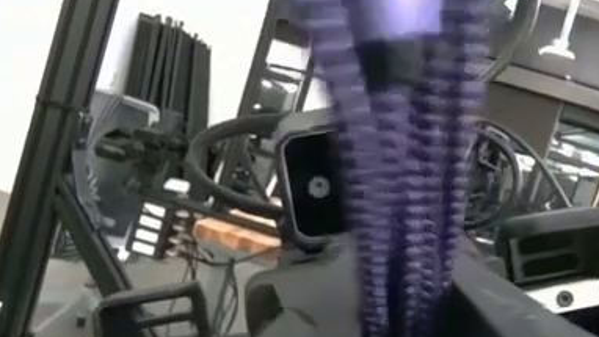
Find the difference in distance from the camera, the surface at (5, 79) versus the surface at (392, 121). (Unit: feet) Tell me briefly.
12.8 ft more distance.
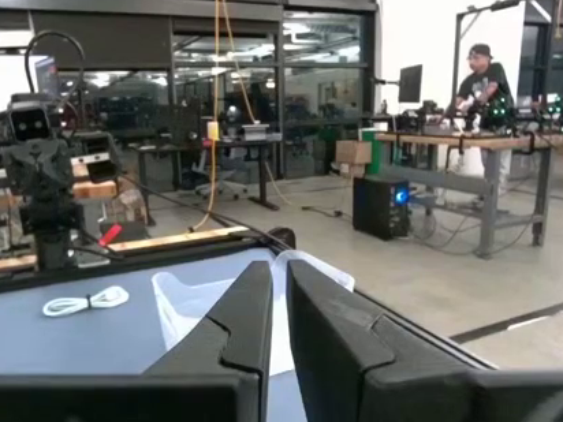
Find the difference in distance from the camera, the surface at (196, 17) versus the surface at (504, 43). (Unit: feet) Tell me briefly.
2.1 ft more distance.
